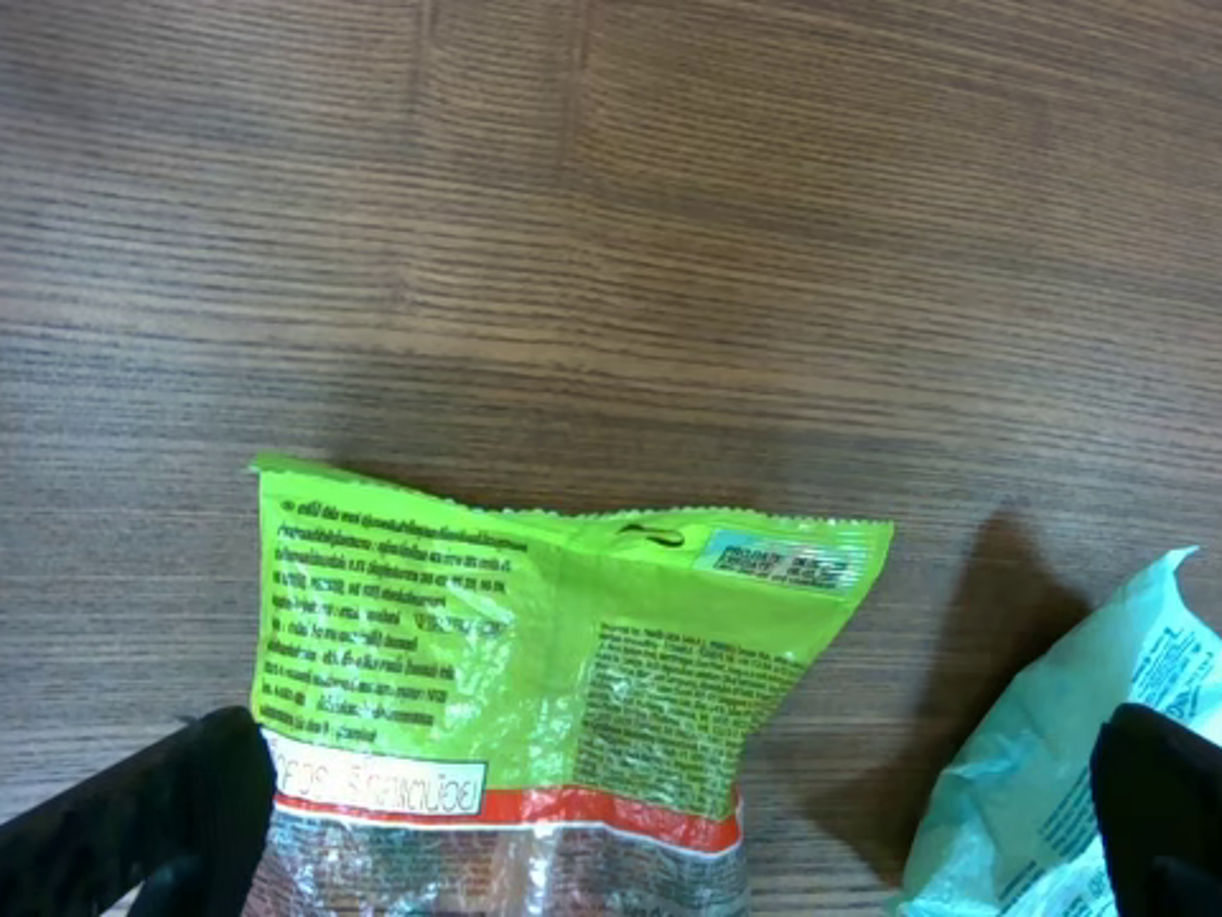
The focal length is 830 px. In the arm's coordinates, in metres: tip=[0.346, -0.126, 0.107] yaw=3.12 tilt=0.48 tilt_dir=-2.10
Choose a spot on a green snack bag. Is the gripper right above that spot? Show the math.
Green snack bag: pixel (561, 640)
Spot straight below the gripper: (581, 596)
Gap right in the image ~ -0.004 m
Gap up in the image ~ -0.010 m
Image right, in the arm's axes = (cos(yaw), sin(yaw)) = (cos(3.12), sin(3.12)) = (-1.000, 0.022)
Image up, in the arm's axes = (-sin(yaw), cos(yaw)) = (-0.022, -1.000)
Move = gap right * image right + gap up * image up = -0.004 * (-1.000, 0.022) + (-0.010) * (-0.022, -1.000) = (0.004, 0.010) m
Target = tip + move = (0.346, -0.126) + (0.004, 0.010) = (0.350, -0.116) m
Length of the move = sqrt(0.004**2 + 0.010**2) = 0.011 m
Lined up (within 0.02 m)? 0.011 < 0.02, so yes
